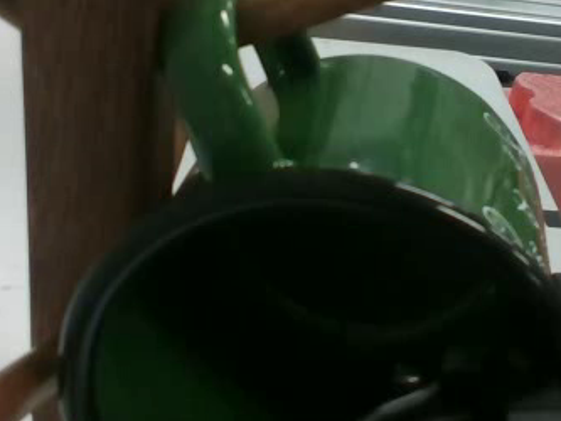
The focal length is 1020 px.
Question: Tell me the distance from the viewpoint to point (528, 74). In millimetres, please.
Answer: Depth: 1207 millimetres.

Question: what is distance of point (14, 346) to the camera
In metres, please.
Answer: It's about 0.491 metres away.

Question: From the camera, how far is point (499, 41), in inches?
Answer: 38.6 inches.

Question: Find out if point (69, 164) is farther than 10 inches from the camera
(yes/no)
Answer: no

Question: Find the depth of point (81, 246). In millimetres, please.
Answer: Estimated at 183 millimetres.

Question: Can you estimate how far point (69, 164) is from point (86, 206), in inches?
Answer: Somewhere around 0.3 inches.

